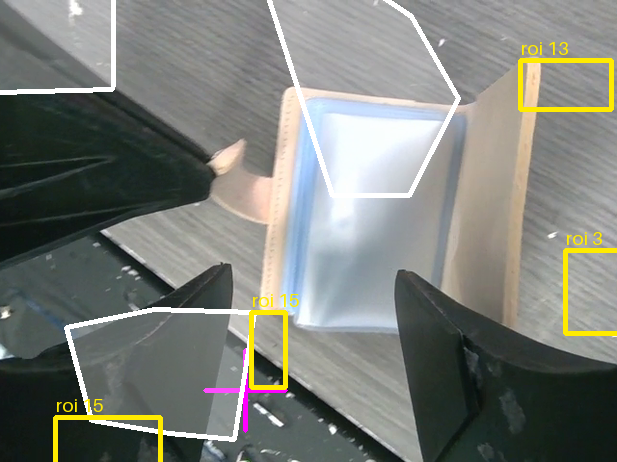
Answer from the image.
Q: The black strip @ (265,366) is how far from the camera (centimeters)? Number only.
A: 22.0
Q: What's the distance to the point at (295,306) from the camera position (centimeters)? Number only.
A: 19.9
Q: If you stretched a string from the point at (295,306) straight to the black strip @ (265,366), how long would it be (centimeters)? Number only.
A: 4.5
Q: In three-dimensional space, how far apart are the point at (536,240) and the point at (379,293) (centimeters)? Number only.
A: 7.0
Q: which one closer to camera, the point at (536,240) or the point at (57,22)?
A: point at (536,240)
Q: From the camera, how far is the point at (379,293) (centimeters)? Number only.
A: 18.8
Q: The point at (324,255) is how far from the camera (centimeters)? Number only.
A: 18.8
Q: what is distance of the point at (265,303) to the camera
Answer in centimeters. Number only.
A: 21.4
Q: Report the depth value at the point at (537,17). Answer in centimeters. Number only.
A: 16.6
